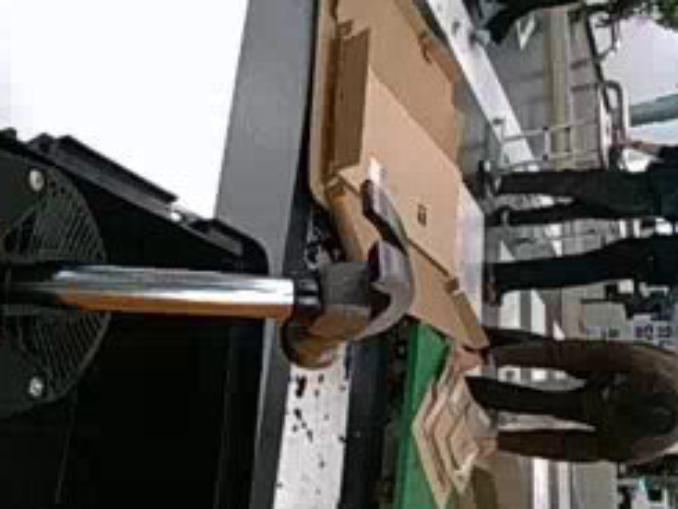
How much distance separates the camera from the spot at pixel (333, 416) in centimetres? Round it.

213 centimeters

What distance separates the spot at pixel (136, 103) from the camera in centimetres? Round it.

47 centimeters

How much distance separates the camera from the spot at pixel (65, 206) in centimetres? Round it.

19 centimeters

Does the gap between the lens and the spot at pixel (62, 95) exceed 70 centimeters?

no

